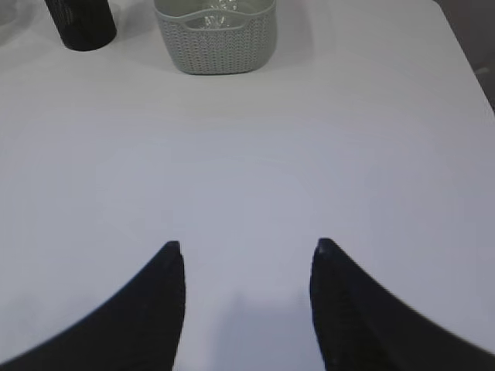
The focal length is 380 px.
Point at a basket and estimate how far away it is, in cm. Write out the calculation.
Pixel: (240, 48)
Edges: (163, 37), (275, 37)
Size in the image = 275 − 163 = 112 px
Physical size ≈ 14.4 cm
Depth = focal length × physical size / size in the image = 380 × 14.4 / 112 = 48.9 cm
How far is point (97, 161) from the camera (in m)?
0.426
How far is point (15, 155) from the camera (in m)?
0.433
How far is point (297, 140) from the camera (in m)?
0.441
